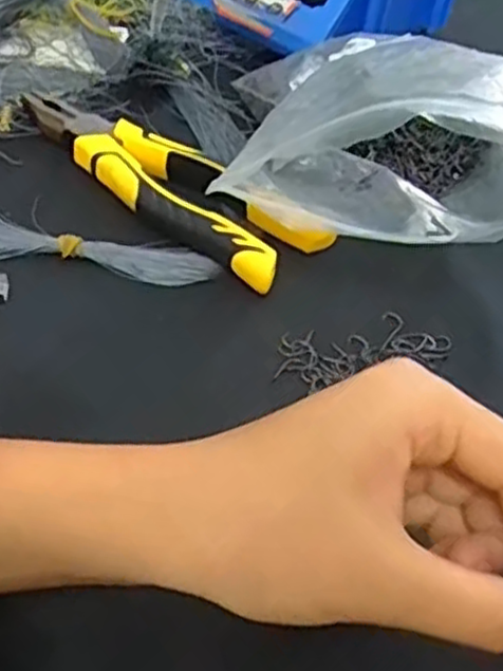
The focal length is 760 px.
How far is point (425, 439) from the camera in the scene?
0.198 metres

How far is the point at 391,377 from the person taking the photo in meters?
0.202

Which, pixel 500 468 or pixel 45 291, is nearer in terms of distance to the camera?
pixel 500 468

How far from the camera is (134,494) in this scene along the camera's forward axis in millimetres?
189

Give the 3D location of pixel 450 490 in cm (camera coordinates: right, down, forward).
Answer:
(5.9, 4.6, 23.0)

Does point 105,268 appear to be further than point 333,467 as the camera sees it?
Yes

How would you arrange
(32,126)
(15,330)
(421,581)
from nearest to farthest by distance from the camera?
(421,581) → (15,330) → (32,126)

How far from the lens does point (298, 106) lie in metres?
0.333

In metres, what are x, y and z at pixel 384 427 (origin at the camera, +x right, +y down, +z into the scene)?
(0.033, 0.023, 0.194)

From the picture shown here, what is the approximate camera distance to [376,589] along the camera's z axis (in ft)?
0.610

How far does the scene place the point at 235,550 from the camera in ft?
0.619

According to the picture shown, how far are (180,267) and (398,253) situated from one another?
0.106 meters

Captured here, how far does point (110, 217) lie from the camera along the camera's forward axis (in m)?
0.368

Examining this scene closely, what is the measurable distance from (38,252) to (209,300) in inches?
3.19

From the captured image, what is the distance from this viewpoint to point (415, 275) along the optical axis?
1.179ft

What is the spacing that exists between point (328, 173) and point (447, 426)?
222 mm

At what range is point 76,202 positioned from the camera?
1.227 feet

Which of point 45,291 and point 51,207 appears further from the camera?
point 51,207

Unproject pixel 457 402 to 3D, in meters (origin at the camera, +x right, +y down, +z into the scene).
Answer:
(0.054, 0.017, 0.202)

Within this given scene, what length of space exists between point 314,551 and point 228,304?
165 mm

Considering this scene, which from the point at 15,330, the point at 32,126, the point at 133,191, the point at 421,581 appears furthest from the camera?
the point at 32,126

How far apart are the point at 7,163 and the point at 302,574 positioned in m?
0.287

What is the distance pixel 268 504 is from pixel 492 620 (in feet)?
0.196
